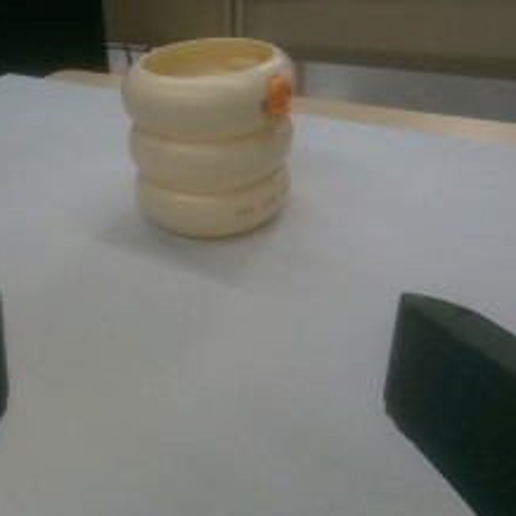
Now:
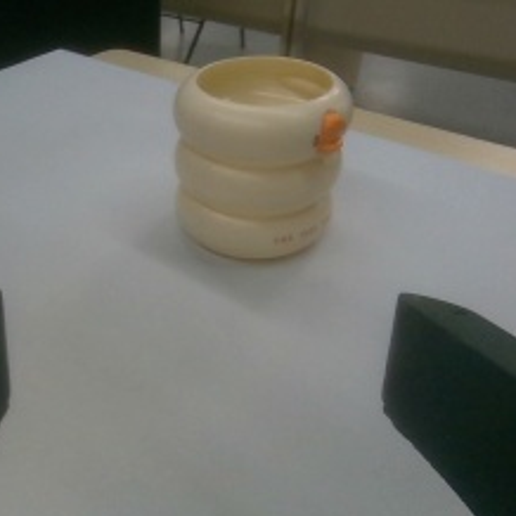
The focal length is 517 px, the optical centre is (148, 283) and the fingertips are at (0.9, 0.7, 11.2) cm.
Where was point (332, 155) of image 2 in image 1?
[282, 124]
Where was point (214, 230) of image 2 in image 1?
[175, 212]
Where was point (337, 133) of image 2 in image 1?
[283, 97]
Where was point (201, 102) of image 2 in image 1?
[149, 82]
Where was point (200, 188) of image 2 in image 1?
[157, 170]
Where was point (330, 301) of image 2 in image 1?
[300, 268]
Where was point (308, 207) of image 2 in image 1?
[266, 176]
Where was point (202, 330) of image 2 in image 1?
[176, 309]
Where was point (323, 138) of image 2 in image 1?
[270, 103]
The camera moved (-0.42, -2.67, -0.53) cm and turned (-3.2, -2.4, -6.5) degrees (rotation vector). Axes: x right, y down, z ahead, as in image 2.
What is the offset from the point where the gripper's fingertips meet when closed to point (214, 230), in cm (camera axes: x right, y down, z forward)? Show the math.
In image 1: (175, 212)
Lens distortion: small
Without the rotation = (175, 212) rotated by (3.2, 2.4, 6.5) degrees = (207, 187)
Disparity in y = 187 − 230 = -43 px
Pixels from centre = 187 − 283 = -96 px
Depth = (focal length × move down − pixels from centre × move ahead) ÷ disparity = (517 × (-2.67) − (-96) × (-0.53)) ÷ (-43) = (-1380.39 − 50.88) ÷ (-43) = -1431.27 ÷ (-43) = 33.3 cm
Right of the camera = (x − centre x) × depth ÷ focal length = (214 − 148) × 33.3 ÷ 517 = 4.3 cm
Down from the camera = (y − centre y) × depth ÷ focal length = (230 − 283) × 33.3 ÷ 517 = -3.4 cm
Offset = (right, down, depth) − fingertips = (4.3, -3.4, 33.3) − (0.9, 0.7, 11.2) = (3.4, -4.1, 22.1) cm
Is that point where the fingertips would close? no
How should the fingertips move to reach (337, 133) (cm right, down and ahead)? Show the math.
In image 1: (283, 97)
Lens distortion: small
Without the rotation = (283, 97) rotated by (3.2, 2.4, 6.5) degrees = (332, 80)
Disparity in y = 80 − 133 = -53 px
Pixels from centre = 80 − 283 = -203 px
Depth = (focal length × move down − pixels from centre × move ahead) ÷ disparity = (517 × (-2.67) − (-203) × (-0.53)) ÷ (-53) = (-1380.39 − 107.59) ÷ (-53) = -1487.98 ÷ (-53) = 28.1 cm
Right of the camera = (x − centre x) × depth ÷ focal length = (337 − 148) × 28.1 ÷ 517 = 10.3 cm
Down from the camera = (y − centre y) × depth ÷ focal length = (133 − 283) × 28.1 ÷ 517 = -8.2 cm
Offset = (right, down, depth) − fingertips = (10.3, -8.2, 28.1) − (0.9, 0.7, 11.2) = (9.4, -8.9, 16.9) cm
Is that point where the fingertips would close? no
